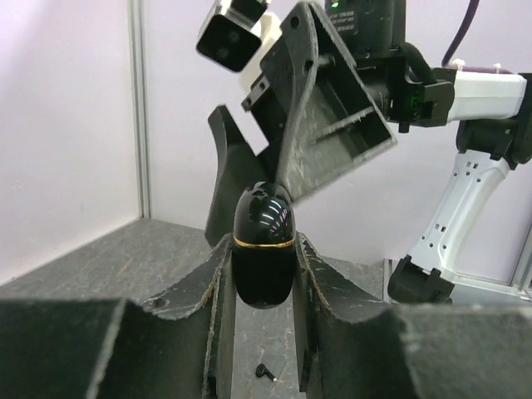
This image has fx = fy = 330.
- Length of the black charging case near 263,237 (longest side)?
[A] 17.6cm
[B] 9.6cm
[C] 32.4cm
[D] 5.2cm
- D
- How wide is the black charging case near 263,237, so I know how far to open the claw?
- 2.4cm
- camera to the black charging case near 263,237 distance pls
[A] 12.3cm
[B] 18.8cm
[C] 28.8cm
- A
